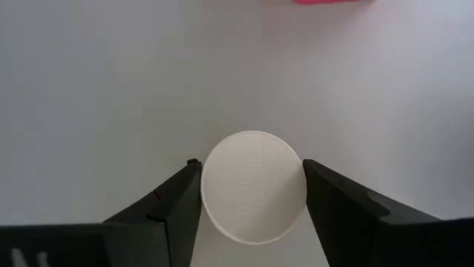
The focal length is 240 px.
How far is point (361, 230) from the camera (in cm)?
6.5
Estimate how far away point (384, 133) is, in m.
0.203
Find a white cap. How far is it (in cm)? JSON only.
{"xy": [253, 188], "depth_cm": 10.1}
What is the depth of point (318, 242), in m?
0.171
